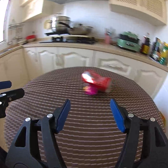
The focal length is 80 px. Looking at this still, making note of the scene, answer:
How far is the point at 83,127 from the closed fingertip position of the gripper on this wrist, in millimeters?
87

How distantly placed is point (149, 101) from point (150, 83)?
575mm

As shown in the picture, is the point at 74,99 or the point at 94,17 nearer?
the point at 74,99

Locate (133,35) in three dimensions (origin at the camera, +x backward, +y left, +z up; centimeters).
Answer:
(-56.0, -48.3, 47.9)

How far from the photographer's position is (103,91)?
0.838 ft

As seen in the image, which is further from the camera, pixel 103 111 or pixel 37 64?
pixel 37 64

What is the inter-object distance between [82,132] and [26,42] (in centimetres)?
193.6

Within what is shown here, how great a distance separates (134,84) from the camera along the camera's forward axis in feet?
1.069

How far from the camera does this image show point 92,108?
22.2 cm

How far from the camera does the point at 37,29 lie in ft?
4.161

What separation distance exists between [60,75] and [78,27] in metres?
0.690

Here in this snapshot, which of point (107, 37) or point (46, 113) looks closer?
point (46, 113)

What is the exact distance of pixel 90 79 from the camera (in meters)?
0.257

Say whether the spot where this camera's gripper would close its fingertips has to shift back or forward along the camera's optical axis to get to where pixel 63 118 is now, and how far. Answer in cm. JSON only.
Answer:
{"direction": "back", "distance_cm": 4.8}

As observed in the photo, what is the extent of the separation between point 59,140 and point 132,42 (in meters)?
0.854

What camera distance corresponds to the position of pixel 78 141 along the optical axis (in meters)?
0.139

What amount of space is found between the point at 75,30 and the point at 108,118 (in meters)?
0.898

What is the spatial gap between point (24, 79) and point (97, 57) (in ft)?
4.446

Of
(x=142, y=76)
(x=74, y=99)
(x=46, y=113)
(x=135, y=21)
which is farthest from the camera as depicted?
(x=135, y=21)

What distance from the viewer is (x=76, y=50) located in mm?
710

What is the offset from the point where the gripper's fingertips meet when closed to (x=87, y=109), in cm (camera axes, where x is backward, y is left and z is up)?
(-8.7, 0.2, -4.3)

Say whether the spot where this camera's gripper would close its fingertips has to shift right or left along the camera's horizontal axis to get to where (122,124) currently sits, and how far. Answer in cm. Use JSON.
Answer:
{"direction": "right", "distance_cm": 2.6}

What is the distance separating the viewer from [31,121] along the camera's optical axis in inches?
2.61

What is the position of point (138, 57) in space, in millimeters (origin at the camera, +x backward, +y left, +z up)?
(-538, -464, 227)

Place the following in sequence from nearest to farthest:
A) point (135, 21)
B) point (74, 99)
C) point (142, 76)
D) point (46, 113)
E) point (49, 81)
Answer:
point (46, 113)
point (74, 99)
point (49, 81)
point (142, 76)
point (135, 21)

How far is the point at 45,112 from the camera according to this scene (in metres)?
0.195

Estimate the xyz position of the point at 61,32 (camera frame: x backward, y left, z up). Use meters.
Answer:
(-0.907, 0.331, 0.697)
